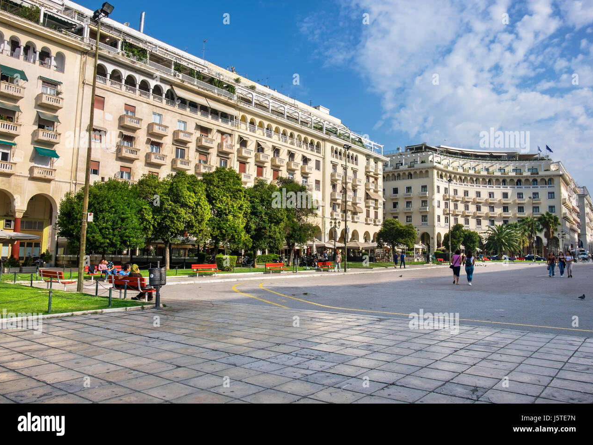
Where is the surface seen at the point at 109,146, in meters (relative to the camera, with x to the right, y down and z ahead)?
(-16.82, -6.83, 35.79)

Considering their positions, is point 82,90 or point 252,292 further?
point 82,90

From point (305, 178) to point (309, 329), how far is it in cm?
4846

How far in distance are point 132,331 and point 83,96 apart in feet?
110

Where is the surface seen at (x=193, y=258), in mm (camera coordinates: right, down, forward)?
(-10156, 3548, 39226)

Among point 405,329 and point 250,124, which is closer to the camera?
point 405,329

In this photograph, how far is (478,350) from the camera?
6.27 meters

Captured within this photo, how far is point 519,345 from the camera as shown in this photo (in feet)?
21.8

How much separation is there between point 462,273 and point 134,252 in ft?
96.8

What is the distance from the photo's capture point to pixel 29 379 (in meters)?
4.68

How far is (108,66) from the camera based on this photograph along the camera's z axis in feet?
118

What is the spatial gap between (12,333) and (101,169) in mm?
30992

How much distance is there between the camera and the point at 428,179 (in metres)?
77.9

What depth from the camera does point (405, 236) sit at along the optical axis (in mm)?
53427

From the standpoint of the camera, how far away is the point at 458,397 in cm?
414

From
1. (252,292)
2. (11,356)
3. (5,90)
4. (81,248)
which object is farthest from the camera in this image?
(5,90)

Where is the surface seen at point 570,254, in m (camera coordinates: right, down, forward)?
(19.00, 2.21, 27.63)

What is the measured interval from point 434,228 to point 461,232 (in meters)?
5.03

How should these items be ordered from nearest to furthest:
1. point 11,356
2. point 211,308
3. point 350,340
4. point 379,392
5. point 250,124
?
point 379,392 < point 11,356 < point 350,340 < point 211,308 < point 250,124

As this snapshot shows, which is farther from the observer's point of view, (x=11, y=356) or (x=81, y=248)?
(x=81, y=248)

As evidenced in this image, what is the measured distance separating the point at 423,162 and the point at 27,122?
220ft

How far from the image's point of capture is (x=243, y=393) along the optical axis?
425cm
